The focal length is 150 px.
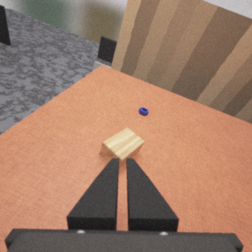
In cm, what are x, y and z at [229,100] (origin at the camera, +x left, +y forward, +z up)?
(-43.5, 63.4, 10.7)

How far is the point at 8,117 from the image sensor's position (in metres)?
1.296

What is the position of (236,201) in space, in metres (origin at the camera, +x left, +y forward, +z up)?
(-0.161, 0.221, -0.111)

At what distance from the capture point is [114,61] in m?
0.639

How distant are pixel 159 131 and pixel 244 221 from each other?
6.84 inches

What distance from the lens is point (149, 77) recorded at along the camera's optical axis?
2.125 ft

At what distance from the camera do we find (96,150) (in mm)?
209

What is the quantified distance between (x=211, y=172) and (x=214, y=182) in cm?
1.9

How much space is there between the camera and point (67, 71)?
235.1cm

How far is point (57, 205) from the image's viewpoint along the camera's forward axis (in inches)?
5.62

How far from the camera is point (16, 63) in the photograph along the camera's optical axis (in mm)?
2055

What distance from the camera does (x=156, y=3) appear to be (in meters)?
0.503

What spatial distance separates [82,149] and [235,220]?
0.728ft

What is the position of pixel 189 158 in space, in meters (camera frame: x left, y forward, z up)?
(-0.110, 0.260, -0.057)

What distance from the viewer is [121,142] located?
0.650 feet
